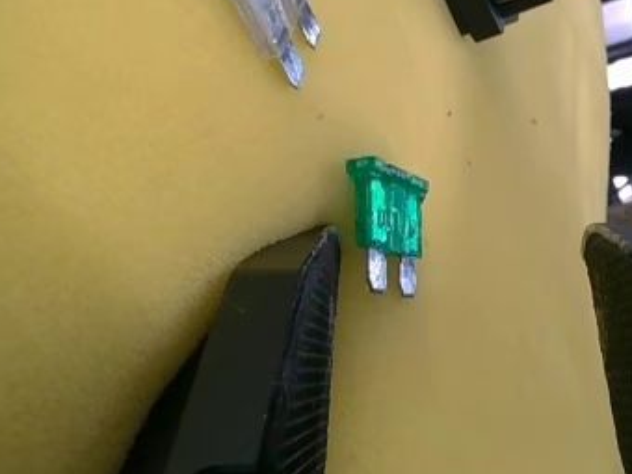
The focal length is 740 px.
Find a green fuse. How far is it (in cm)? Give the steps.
Location: (389, 196)
Opposite edges: (374, 291), (389, 163)
Apparent size = sqrt((389 - 374)^2 + (291 - 163)^2) = 129 px
Real size: about 2.0 cm
Distance from the camera = focal length * real size / apparent size = 740 * 2.0 / 129 = 11.5 cm
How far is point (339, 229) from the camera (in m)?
0.108
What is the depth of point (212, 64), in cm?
9.3
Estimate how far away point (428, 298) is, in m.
0.131
